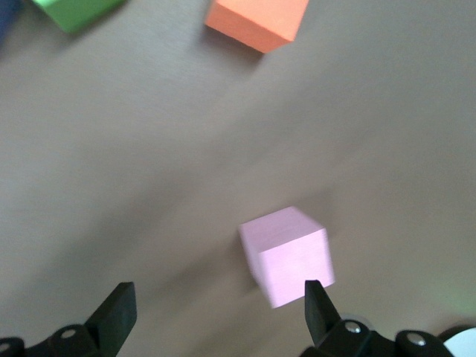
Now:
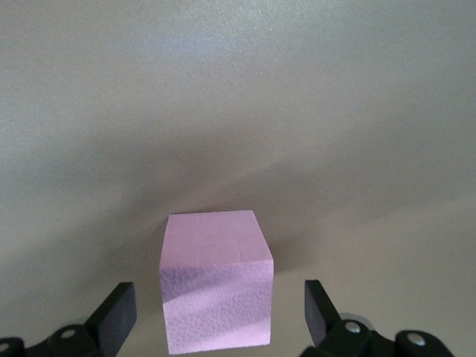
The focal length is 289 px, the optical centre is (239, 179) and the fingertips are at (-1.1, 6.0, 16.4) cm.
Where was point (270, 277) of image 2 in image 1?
[326, 239]
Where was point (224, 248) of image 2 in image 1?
[291, 231]
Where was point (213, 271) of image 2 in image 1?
[292, 245]
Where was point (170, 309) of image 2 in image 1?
[271, 278]
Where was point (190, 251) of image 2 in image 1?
[271, 239]
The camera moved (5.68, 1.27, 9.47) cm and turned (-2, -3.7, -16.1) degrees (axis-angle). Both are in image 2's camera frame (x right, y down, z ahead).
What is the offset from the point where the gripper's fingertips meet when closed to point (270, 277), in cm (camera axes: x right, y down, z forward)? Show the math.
Same point in image 1: (326, 239)
Lens distortion: small
Without the rotation = (326, 239) rotated by (2, 3.7, 16.1) degrees = (327, 254)
Shift in x = 327 - 270 = 57 px
Pixels from centre = 327 - 239 = 88 px
Depth = (focal length * move right - pixels from centre * move ahead) / shift = (289 * 5.68 - 88 * 9.47) / 57 = (1641.52 - 833.36) / 57 = 808.16 / 57 = 14.2 cm
Right of the camera = (x - centre x) * depth / focal length = (270 - 239) * 14.2 / 289 = 1.5 cm
Down from the camera = (y - centre y) * depth / focal length = (277 - 179) * 14.2 / 289 = 4.8 cm
Offset = (right, down, depth) - fingertips = (1.5, 4.8, 14.2) - (-1.1, 6.0, 16.4) = (2.6, -1.2, -2.2) cm
Between the fingers? maybe
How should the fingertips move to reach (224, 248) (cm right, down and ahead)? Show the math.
Same point in image 1: (291, 231)
Lens distortion: small
Without the rotation = (291, 231) rotated by (2, 3.7, 16.1) degrees = (295, 236)
Shift in x = 295 - 224 = 71 px
Pixels from centre = 295 - 239 = 56 px
Depth = (focal length * move right - pixels from centre * move ahead) / shift = (289 * 5.68 - 56 * 9.47) / 71 = (1641.52 - 530.32) / 71 = 1111.2 / 71 = 15.7 cm
Right of the camera = (x - centre x) * depth / focal length = (224 - 239) * 15.7 / 289 = -0.8 cm
Down from the camera = (y - centre y) * depth / focal length = (248 - 179) * 15.7 / 289 = 3.7 cm
Offset = (right, down, depth) - fingertips = (-0.8, 3.7, 15.7) - (-1.1, 6.0, 16.4) = (0.3, -2.3, -0.7) cm
Between the fingers? no
